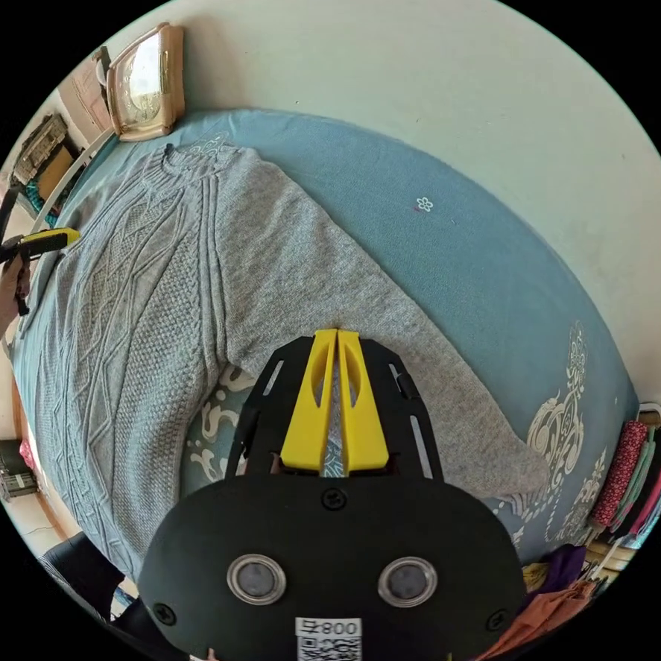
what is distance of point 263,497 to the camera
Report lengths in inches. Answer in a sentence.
The distance from the camera to point 263,497 is 1.7 in.
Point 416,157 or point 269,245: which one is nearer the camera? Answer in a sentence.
Of the two, point 416,157 and point 269,245, the one nearest the camera is point 269,245.
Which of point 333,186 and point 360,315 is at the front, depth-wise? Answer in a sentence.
Between point 333,186 and point 360,315, the one closer to the camera is point 360,315.
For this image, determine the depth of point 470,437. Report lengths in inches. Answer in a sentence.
The scene depth at point 470,437 is 6.6 in.
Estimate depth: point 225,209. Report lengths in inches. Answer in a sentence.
Seen from the camera, point 225,209 lies at a depth of 7.4 in.
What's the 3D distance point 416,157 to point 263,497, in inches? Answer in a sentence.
The real-world distance between point 416,157 and point 263,497 is approximately 15.1 in.
